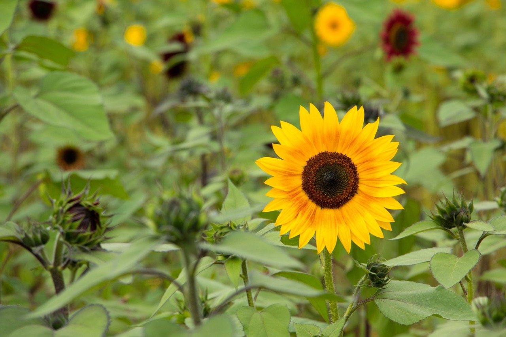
Seen from the camera, the sunflower at pixel (333, 179) lies at a depth of 700 millimetres.
The sunflower at pixel (333, 179) is roughly 143 millimetres across.
The green leaf at pixel (100, 275) lies at a distance from the sunflower at pixel (333, 179) of about 267 millimetres.
